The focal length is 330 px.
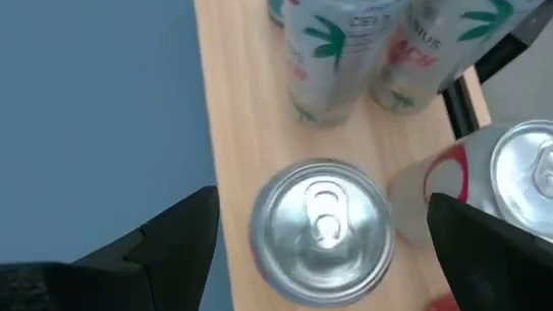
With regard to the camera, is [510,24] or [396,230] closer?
[510,24]

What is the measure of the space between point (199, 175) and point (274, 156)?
0.282 ft

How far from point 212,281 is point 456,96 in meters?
0.270

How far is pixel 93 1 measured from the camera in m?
0.351

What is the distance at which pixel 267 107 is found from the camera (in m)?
0.268

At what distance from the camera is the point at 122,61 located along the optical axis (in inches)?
13.17

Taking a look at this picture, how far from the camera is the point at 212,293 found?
283mm

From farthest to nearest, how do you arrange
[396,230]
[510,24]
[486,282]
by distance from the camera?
[396,230]
[510,24]
[486,282]

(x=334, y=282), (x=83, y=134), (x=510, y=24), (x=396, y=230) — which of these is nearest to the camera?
(x=334, y=282)

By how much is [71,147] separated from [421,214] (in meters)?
0.304

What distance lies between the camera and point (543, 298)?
60 mm

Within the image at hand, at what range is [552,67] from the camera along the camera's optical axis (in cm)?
124.4

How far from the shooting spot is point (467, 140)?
0.150m

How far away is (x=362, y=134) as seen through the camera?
260 millimetres

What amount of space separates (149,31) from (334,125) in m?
0.220

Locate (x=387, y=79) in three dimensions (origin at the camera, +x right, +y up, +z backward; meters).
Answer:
(0.078, 0.054, -0.228)

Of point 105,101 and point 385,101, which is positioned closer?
point 385,101

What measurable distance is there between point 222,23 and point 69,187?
0.654ft

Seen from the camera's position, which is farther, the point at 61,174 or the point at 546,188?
the point at 61,174

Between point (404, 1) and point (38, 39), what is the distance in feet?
1.197

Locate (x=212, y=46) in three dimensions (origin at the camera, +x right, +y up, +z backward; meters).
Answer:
(-0.054, 0.092, -0.283)

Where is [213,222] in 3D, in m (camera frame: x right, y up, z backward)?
(-0.018, -0.020, -0.098)

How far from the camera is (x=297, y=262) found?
0.125m
